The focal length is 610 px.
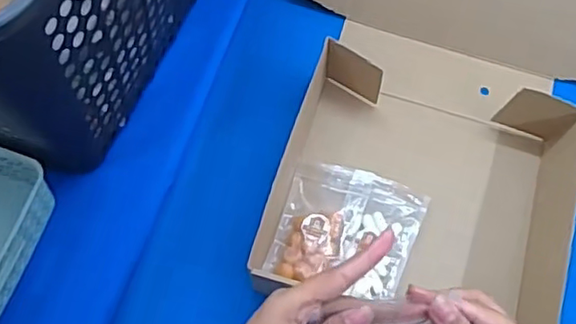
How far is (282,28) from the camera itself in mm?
853

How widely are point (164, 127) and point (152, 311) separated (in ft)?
0.76

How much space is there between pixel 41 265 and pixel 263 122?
32.6 centimetres

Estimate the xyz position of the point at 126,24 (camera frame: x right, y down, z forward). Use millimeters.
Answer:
(-167, -143, 629)

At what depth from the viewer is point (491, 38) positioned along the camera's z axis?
856 mm

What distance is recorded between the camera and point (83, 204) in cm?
73.7

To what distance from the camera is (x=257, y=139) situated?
31.84 inches

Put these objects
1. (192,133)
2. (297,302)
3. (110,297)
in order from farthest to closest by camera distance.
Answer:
(192,133), (110,297), (297,302)

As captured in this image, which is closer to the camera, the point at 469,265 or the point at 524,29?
the point at 469,265

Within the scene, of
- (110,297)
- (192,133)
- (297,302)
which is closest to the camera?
(297,302)

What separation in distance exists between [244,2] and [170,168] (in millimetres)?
267

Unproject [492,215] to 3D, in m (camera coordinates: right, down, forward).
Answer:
(0.255, 0.067, 0.759)

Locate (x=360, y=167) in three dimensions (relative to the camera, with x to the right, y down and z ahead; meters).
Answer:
(0.094, 0.007, 0.788)

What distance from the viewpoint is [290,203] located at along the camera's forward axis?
755 millimetres

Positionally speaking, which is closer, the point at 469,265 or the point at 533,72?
the point at 469,265

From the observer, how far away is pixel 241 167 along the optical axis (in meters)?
0.79

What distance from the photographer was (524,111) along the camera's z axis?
2.459 ft

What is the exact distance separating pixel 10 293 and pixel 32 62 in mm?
308

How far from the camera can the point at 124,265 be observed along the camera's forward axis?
2.346 feet

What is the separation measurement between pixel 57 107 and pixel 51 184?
6.85 inches

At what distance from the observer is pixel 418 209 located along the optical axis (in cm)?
74.3

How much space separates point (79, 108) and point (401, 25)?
47.3 centimetres
